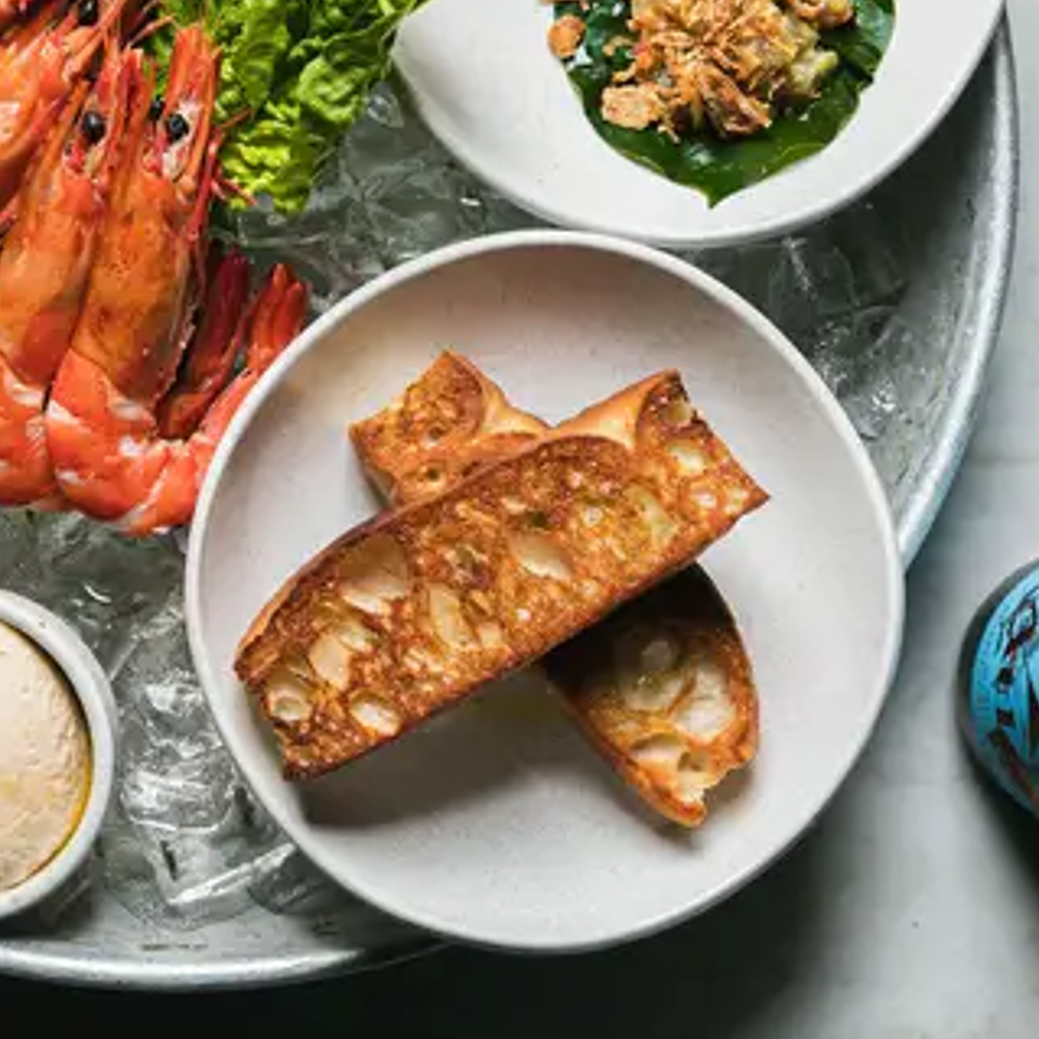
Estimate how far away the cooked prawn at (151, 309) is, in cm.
71.1
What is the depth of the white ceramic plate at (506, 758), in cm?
69.2
